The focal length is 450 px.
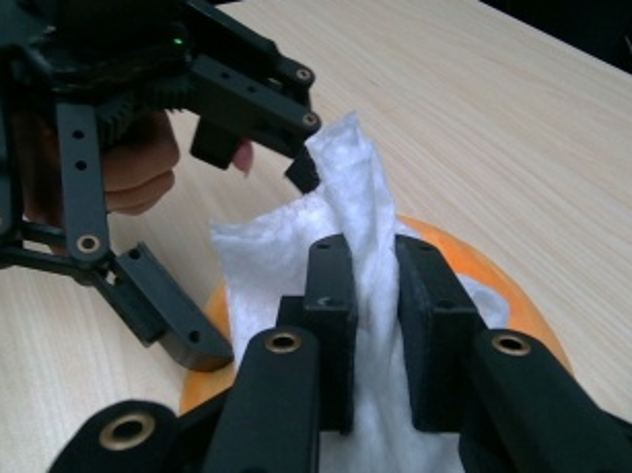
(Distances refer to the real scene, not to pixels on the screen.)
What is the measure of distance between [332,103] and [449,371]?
345 mm

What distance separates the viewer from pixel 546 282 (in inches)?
10.50

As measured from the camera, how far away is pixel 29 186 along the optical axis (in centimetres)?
14.8

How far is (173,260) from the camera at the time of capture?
0.27 m

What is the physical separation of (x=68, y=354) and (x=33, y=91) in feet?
0.45

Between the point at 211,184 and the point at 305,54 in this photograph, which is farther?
the point at 305,54

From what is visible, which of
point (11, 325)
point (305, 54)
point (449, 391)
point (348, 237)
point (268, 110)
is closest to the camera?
point (449, 391)

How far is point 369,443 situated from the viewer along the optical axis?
7.6cm

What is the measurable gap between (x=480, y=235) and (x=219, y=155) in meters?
0.18

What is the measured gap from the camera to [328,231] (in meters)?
0.11

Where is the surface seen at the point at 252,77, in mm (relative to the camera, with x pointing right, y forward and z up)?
(-26, 182, 65)

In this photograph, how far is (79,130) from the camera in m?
0.13

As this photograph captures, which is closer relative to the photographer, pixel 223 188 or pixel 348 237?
pixel 348 237

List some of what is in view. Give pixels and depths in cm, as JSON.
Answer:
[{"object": "white wet wipe", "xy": [357, 214], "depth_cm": 10.7}]

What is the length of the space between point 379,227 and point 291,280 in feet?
0.08

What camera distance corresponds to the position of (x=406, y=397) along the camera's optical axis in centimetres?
8.0

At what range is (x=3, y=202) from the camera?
0.398ft

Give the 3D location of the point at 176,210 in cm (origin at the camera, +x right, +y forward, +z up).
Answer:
(-9.1, 29.4, 1.7)
